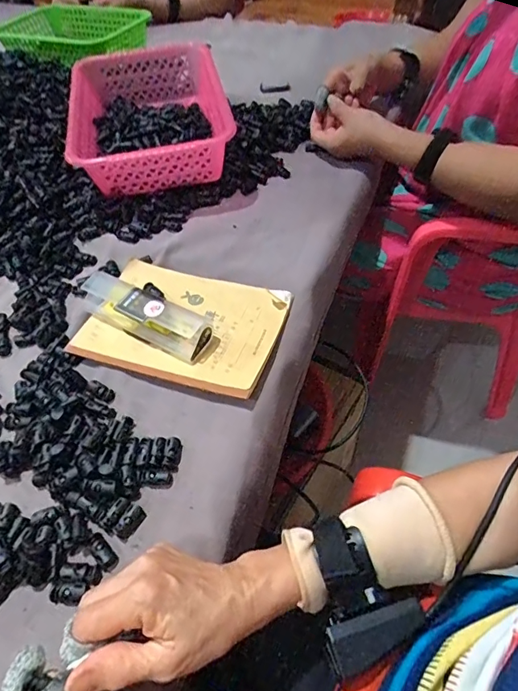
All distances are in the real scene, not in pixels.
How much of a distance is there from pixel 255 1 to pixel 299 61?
3.881 ft

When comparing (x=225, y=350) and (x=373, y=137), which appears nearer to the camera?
(x=225, y=350)

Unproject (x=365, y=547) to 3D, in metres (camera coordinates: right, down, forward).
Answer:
(0.074, 0.140, 0.310)

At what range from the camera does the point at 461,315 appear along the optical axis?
32.12 inches

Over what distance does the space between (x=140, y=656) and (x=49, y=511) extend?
0.498 feet

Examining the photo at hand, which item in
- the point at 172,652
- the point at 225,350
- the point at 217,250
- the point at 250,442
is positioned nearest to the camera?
the point at 172,652

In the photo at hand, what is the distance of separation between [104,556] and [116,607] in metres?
0.08

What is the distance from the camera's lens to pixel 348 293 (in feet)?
2.60

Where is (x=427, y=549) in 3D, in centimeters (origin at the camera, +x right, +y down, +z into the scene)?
(11.6, 14.0, 30.8)

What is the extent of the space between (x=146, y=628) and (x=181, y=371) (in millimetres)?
226

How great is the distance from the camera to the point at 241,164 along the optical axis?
0.65 metres

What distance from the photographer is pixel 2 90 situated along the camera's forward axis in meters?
0.64

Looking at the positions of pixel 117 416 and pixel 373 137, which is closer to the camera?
pixel 117 416

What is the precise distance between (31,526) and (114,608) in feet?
0.43

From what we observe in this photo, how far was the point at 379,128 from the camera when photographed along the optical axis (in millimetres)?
618

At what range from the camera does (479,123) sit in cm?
65.1

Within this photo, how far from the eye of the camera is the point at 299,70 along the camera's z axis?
41.56 inches

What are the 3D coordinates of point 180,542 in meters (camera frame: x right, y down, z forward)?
(-0.063, 0.157, 0.356)

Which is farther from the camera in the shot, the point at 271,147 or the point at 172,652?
the point at 271,147

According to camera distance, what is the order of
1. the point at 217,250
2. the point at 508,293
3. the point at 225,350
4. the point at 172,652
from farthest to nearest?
the point at 508,293
the point at 217,250
the point at 225,350
the point at 172,652

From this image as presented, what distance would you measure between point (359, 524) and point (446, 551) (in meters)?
0.06

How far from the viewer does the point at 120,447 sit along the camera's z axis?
401mm

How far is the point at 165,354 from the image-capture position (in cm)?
45.9
